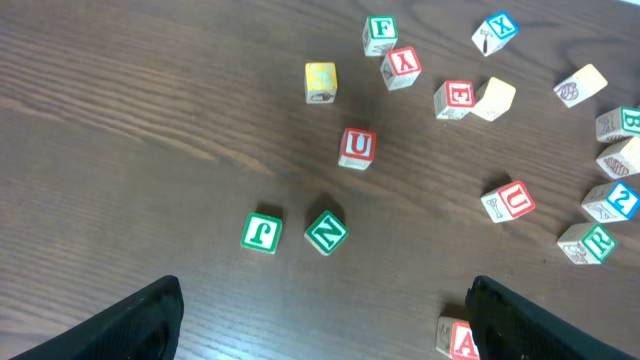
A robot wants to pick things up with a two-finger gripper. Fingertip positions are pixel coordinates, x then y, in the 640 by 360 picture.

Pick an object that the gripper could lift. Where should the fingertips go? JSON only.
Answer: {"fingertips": [[329, 147], [379, 158]]}

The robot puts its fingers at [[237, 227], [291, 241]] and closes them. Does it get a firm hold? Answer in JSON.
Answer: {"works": true}

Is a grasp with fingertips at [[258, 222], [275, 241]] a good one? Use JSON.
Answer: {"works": false, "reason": "too_narrow"}

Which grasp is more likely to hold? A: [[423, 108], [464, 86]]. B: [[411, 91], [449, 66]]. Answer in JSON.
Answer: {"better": "A", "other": "misses"}

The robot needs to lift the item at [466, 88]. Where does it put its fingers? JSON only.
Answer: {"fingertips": [[448, 75], [450, 136]]}

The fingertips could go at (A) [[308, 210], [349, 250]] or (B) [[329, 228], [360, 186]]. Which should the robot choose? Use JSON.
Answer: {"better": "A", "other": "finger_hits_object"}

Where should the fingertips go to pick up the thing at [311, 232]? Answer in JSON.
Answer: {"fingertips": [[305, 216], [343, 253]]}

